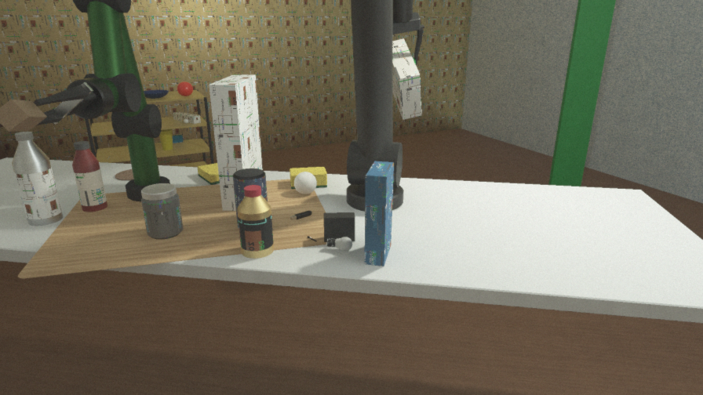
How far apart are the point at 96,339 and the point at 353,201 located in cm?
129.1

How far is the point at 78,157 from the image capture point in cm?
102.6

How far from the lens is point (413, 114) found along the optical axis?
145.6 cm

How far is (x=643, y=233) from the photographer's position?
0.960 meters

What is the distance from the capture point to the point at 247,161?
1.074m

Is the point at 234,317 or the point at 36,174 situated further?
the point at 234,317

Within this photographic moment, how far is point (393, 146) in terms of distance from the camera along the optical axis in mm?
1048

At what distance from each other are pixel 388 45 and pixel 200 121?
1.900 meters

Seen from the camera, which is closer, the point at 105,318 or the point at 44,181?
the point at 44,181

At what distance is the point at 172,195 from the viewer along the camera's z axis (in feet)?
3.002

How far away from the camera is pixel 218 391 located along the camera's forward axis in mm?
1505

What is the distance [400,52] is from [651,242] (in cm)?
86.1

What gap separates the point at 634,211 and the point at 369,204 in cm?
68.2

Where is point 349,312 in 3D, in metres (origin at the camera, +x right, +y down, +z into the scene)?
(-0.008, 0.475, 1.912)

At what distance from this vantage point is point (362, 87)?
95.4 cm

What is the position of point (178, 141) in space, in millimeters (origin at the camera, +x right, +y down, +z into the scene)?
(-1027, -333, 2747)

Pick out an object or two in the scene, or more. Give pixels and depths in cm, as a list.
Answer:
- box (378, 212): 79.4 cm
- ball (305, 183): 113.8 cm
- bulb (340, 243): 87.4 cm

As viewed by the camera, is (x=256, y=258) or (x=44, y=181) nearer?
(x=256, y=258)
